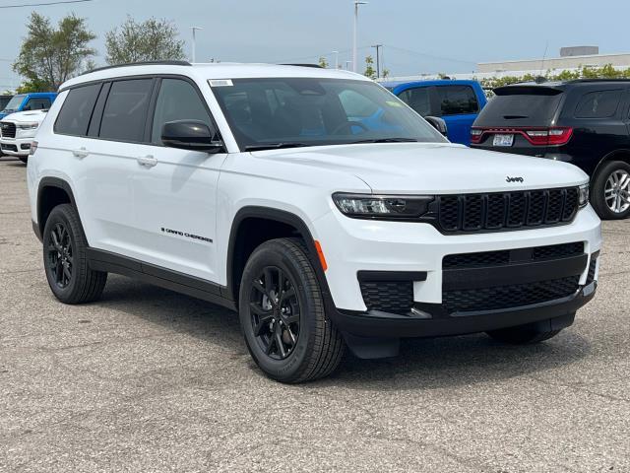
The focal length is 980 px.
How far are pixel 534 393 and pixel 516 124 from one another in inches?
309

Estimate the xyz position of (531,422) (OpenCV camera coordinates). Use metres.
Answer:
(1.04, 0.90, 4.75)

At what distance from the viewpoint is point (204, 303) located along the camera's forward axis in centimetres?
789

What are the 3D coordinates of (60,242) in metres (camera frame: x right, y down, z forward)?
(-2.05, 0.05, 7.93)

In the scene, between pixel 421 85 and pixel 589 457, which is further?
pixel 421 85

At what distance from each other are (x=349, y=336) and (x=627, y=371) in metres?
1.71

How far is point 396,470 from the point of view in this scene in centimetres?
414

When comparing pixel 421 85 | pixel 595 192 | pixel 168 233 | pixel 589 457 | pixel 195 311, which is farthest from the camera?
pixel 421 85

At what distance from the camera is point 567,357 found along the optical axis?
5996 millimetres

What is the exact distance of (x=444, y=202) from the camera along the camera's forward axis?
4.99 metres

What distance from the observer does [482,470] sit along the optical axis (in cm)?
413

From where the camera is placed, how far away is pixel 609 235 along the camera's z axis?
11719mm

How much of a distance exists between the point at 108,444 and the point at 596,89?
10.1m

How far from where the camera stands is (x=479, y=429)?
465cm

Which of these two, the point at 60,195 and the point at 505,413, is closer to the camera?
the point at 505,413

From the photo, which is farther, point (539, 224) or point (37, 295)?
point (37, 295)

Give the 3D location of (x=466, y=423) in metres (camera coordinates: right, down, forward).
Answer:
(0.73, 0.90, 4.74)

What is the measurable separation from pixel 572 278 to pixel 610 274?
11.9 ft

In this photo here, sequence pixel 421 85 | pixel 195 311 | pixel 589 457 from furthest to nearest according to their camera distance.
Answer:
1. pixel 421 85
2. pixel 195 311
3. pixel 589 457

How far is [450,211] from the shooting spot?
197 inches

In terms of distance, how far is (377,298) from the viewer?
499cm

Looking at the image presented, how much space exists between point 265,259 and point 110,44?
65.1 m

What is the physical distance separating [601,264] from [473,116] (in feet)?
24.0
